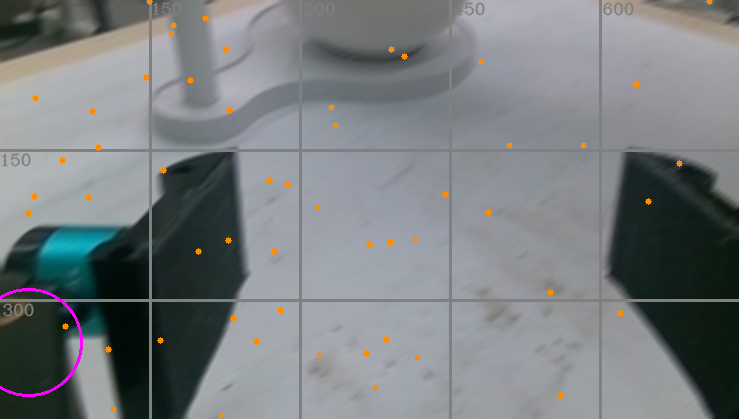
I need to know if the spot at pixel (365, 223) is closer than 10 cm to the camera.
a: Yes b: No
b

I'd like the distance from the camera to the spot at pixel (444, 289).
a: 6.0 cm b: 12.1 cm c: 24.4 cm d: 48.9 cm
c

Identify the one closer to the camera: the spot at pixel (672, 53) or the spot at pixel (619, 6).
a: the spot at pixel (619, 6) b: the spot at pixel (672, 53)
b

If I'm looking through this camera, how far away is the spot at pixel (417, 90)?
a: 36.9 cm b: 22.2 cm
a

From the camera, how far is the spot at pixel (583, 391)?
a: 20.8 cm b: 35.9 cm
a

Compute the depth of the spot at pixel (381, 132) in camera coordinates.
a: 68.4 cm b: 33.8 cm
b

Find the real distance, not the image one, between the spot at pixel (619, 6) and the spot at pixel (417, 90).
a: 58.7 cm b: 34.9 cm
b

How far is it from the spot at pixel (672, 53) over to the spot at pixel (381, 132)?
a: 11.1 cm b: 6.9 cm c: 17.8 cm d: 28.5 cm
d

